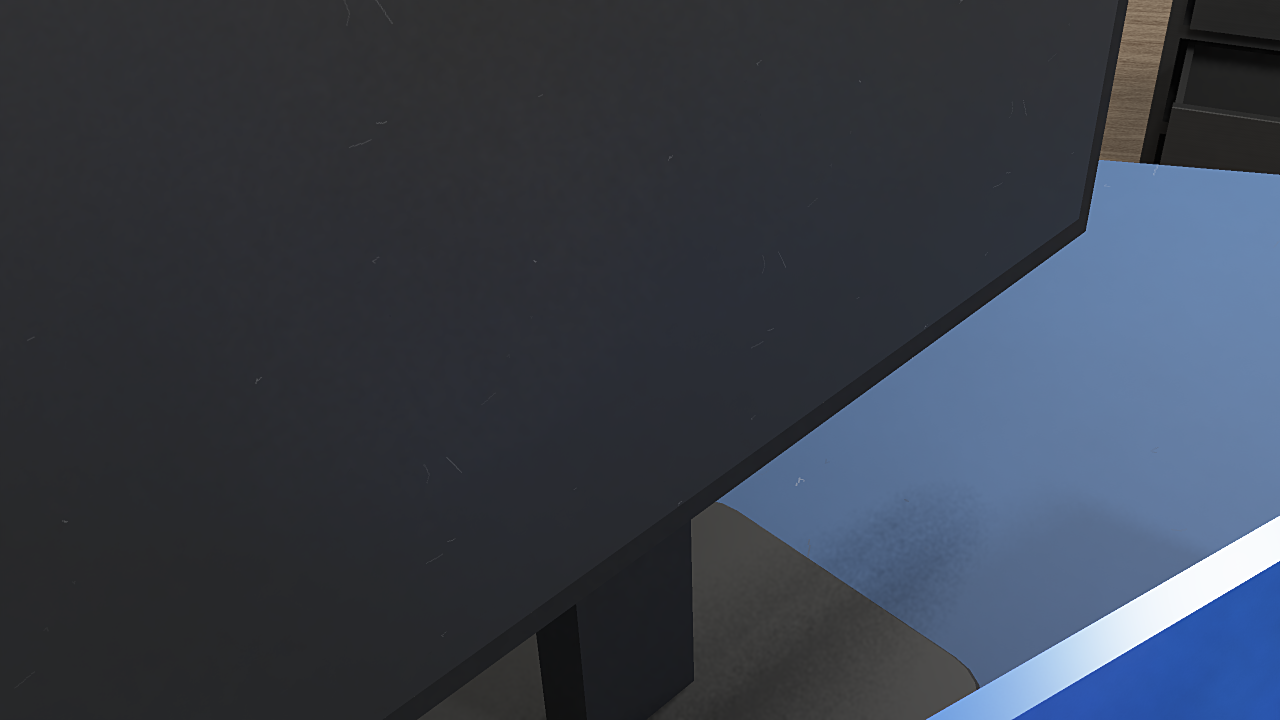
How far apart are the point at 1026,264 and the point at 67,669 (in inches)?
16.09

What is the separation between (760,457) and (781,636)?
0.359ft

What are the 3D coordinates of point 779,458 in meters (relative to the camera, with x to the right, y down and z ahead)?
(0.066, 0.046, 0.689)

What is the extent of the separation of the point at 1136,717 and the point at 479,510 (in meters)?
0.23

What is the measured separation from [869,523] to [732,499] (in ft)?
0.21

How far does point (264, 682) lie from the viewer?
0.38 metres

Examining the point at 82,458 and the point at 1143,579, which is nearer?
the point at 82,458

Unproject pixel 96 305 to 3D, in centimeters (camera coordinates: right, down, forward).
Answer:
(-11.0, -1.1, 29.7)

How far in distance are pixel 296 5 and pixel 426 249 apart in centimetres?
7.5

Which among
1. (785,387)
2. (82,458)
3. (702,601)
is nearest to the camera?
(82,458)

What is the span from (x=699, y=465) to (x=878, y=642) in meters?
0.15

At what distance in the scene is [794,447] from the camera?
0.69 m

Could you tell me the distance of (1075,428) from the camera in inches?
27.46

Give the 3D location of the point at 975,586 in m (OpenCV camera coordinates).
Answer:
(0.143, 0.096, 0.622)

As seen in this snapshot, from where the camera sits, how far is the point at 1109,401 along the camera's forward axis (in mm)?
712

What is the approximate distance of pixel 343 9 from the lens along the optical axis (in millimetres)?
308

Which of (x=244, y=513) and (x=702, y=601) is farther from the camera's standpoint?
(x=702, y=601)

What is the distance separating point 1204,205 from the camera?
2.763 ft

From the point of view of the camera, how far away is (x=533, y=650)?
59.1cm

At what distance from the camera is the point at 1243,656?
49.5 centimetres

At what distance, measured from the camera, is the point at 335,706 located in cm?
40.8

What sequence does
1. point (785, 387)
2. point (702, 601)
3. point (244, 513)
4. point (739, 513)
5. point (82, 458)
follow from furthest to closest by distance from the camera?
1. point (739, 513)
2. point (702, 601)
3. point (785, 387)
4. point (244, 513)
5. point (82, 458)
